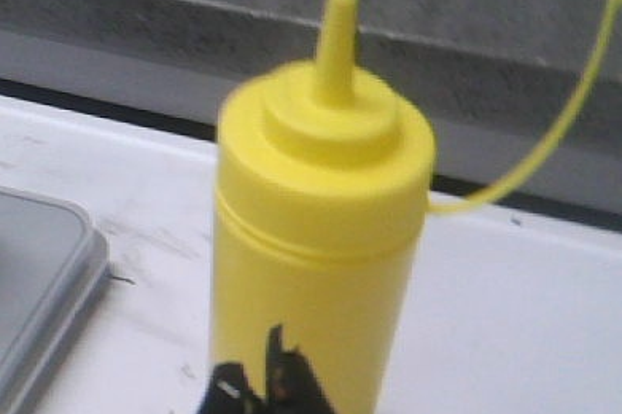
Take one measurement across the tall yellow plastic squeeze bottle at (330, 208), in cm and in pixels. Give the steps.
True size ≈ 5.9 cm
Opposite edges: (217, 186), (420, 226)
Size in pixels = √((420 - 217)² + (226 - 186)²) = 207 px
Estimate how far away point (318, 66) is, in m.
0.208
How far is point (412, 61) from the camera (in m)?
0.422
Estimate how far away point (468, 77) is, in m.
0.418
